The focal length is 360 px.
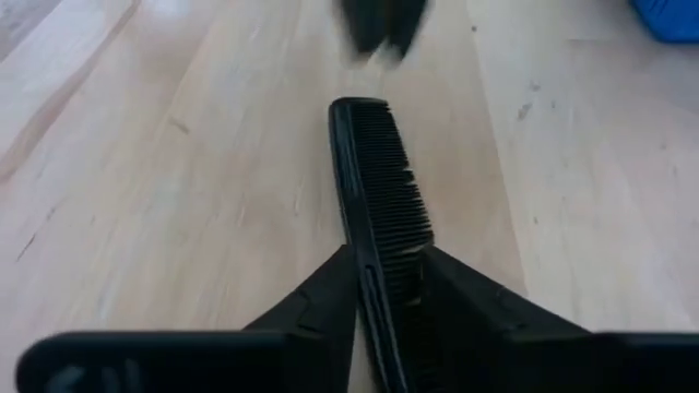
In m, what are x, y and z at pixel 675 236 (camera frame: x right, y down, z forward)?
(0.089, 0.010, 0.096)

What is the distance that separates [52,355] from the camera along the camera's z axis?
36 mm

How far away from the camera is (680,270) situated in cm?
9.2

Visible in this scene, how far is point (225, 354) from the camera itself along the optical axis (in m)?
0.035

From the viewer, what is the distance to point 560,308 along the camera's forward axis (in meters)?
0.088

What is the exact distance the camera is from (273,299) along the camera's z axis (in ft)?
0.273

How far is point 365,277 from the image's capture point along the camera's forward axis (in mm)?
92

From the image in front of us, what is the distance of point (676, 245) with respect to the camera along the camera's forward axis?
95mm

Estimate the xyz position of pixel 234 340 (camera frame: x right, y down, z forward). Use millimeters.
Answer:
(-11, 14, 35)

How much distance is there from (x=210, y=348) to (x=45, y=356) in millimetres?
17

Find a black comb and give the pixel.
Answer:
[377, 176]

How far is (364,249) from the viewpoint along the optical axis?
0.308 feet
